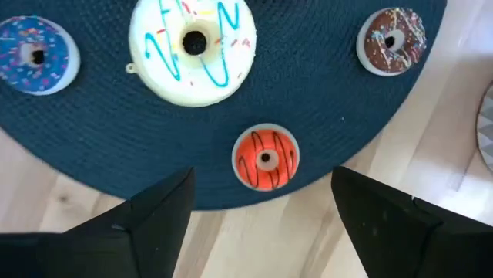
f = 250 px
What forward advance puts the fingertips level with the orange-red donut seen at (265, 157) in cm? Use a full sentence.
The orange-red donut seen at (265, 157) lies ahead of the gripper tips, along the gripper axis, by 6.9 cm.

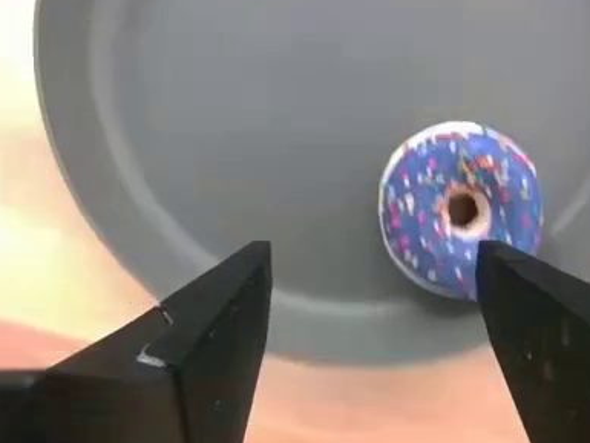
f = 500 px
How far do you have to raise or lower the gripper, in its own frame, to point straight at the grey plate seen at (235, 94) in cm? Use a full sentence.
Looking through the wrist camera, the vertical separation between the gripper's forward line and the grey plate seen at (235, 94) is 2.5 cm up.

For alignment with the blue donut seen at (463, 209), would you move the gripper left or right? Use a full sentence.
To center on the blue donut seen at (463, 209), the arm must translate right.

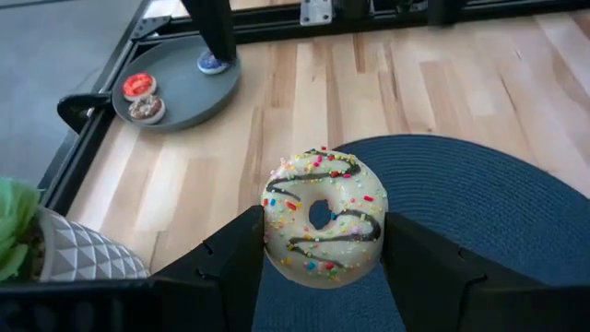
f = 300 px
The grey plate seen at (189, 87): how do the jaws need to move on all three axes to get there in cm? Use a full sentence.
Getting the fingertips onto the grey plate seen at (189, 87) requires moving 17.3 cm to the left, 1.7 cm up and 36.3 cm forward.

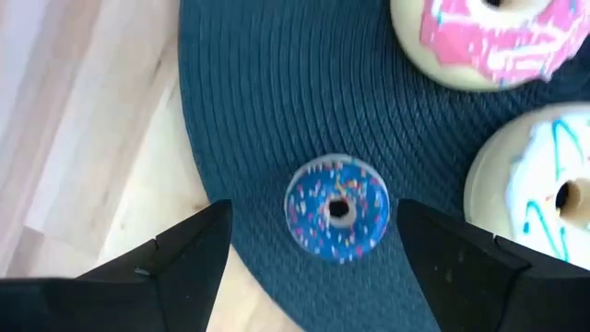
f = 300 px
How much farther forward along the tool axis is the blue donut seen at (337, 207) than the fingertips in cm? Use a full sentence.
Only counting the approach direction, the blue donut seen at (337, 207) is forward of the fingertip plane by 3.1 cm.

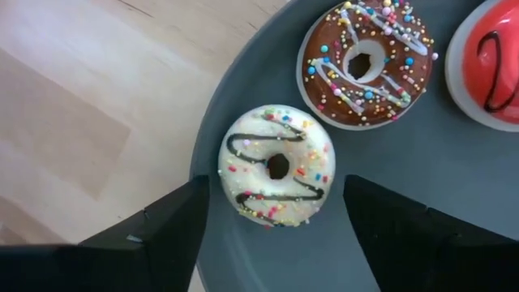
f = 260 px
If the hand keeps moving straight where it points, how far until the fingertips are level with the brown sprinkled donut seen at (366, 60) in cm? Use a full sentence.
In the gripper's forward direction, the gap from the tips to the brown sprinkled donut seen at (366, 60) measures 1.2 cm.

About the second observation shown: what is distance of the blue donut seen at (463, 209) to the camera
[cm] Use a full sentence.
The depth of the blue donut seen at (463, 209) is 14.9 cm.

